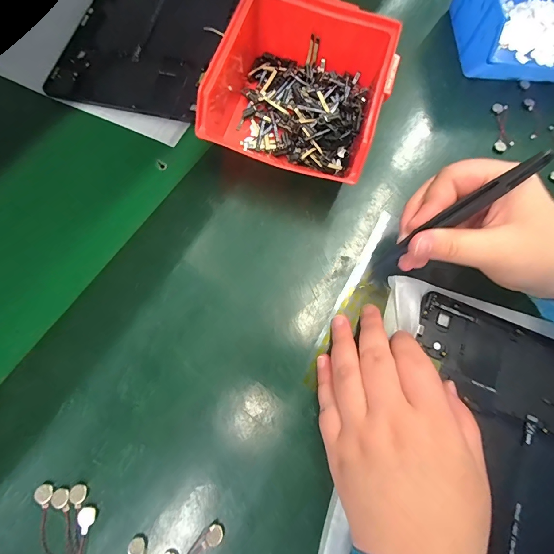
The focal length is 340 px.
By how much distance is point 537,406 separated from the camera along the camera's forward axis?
231mm

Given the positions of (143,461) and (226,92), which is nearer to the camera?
(143,461)

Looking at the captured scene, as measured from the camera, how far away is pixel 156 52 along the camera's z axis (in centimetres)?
32.3

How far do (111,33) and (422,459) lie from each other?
43.1 centimetres

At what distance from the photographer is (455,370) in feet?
0.776

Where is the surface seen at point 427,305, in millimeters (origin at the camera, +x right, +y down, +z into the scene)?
(110, 20, 246)

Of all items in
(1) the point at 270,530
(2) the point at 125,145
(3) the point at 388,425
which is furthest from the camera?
(2) the point at 125,145

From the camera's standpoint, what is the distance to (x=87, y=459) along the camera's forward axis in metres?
0.222

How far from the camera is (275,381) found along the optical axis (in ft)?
0.775

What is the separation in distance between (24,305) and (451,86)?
1.362 ft

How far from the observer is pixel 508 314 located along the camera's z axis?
0.249m

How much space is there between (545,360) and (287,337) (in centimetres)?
18.4

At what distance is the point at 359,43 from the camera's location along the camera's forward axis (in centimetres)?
28.0

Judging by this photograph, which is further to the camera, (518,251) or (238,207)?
(238,207)

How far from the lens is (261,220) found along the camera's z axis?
0.265 m

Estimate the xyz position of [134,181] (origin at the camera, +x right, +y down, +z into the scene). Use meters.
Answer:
(-0.120, -0.082, 0.289)

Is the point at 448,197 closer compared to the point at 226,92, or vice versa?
the point at 448,197

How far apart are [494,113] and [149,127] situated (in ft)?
1.041

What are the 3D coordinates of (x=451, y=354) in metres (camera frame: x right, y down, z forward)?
(0.124, 0.054, 0.240)

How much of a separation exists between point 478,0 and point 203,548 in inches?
18.66

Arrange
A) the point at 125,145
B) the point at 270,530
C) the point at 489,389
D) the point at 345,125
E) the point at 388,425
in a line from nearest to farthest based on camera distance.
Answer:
the point at 388,425 → the point at 270,530 → the point at 489,389 → the point at 345,125 → the point at 125,145

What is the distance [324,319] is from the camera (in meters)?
0.245

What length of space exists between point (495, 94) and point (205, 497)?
0.412 meters
